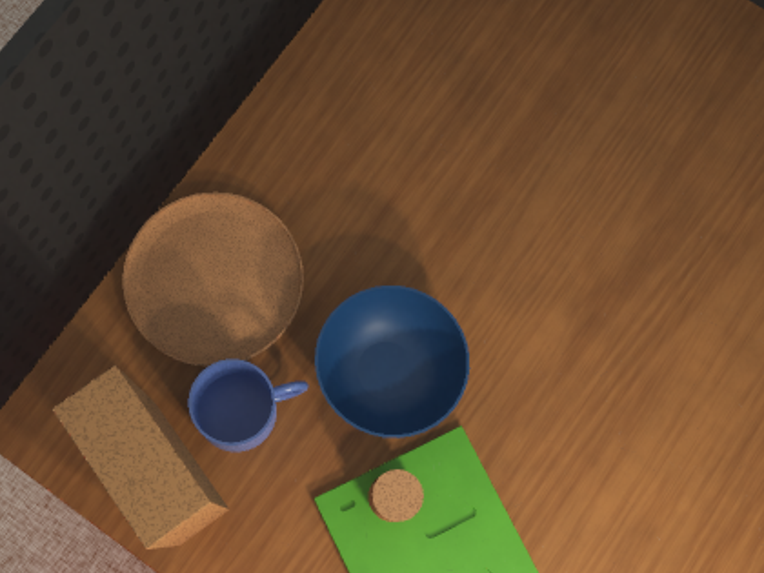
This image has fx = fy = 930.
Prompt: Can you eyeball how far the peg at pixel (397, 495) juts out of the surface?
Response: About 5 centimetres.

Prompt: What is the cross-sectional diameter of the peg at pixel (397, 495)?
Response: About 5 centimetres.

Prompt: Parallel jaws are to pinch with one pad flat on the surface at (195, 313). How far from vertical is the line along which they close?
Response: About 0°.

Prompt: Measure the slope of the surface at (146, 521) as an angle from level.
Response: About 0°.

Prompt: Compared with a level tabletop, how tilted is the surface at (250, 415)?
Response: About 0°.

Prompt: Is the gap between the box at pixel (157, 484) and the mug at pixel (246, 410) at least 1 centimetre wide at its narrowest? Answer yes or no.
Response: Yes.

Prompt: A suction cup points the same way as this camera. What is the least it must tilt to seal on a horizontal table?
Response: About 16°.

